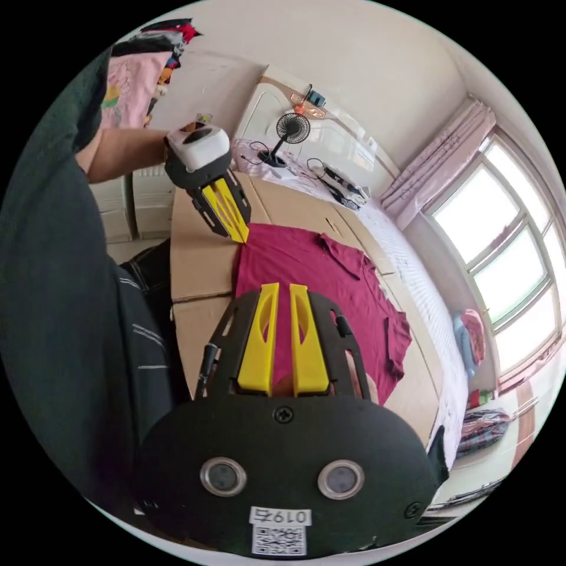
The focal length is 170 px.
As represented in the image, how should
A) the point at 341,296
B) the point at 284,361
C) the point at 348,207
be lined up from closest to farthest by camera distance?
1. the point at 284,361
2. the point at 341,296
3. the point at 348,207

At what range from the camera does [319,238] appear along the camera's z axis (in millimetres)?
712

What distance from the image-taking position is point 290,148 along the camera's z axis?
1358 mm

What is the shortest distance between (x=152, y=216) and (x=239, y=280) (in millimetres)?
1308

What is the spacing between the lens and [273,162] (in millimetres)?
993

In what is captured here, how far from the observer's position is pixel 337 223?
3.206 ft

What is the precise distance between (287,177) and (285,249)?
31.11 inches

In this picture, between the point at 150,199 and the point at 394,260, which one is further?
the point at 394,260

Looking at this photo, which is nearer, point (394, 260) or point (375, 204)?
point (394, 260)

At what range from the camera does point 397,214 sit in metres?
2.468

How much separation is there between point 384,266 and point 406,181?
8.319 feet

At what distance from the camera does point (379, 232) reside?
4.997 ft

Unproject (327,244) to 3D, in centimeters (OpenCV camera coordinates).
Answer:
(20.5, -18.5, 71.5)

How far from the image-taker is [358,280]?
0.709 m

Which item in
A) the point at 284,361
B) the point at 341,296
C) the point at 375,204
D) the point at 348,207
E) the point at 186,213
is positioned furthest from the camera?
the point at 375,204

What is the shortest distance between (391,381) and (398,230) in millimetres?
2555

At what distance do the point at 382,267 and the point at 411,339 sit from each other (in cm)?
50.3

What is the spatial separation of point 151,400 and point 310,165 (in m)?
1.981

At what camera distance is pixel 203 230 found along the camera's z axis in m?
0.469

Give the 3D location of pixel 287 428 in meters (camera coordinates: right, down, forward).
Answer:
(0.002, 0.044, 0.041)

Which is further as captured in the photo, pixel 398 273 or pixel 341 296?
pixel 398 273

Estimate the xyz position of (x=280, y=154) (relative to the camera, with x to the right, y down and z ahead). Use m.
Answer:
(-0.007, -1.130, 1.172)

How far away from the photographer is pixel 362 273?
30.25 inches
